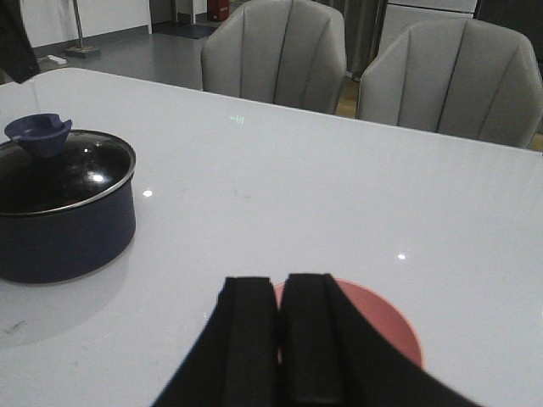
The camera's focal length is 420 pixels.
Can you tell how far the spot at pixel (285, 69) is from the camera?
=> 55.4 inches
Can you tell how far the spot at pixel (312, 47) is from the camera?
=> 52.4 inches
Can you tell how far the spot at pixel (415, 326) is from the camera?
=> 16.0 inches
Can you tell how far the spot at pixel (153, 96) is from the camera?
=> 37.1 inches
Can you tell how far the spot at pixel (260, 186) is from the camera?
=> 24.4 inches
Can you tell how far the spot at pixel (193, 181) is from the camera?
=> 24.5 inches
Say the depth of the spot at pixel (495, 106).
=> 45.3 inches
How far are the spot at pixel (312, 47) and the spot at pixel (415, 326) from each other?
=> 43.3 inches
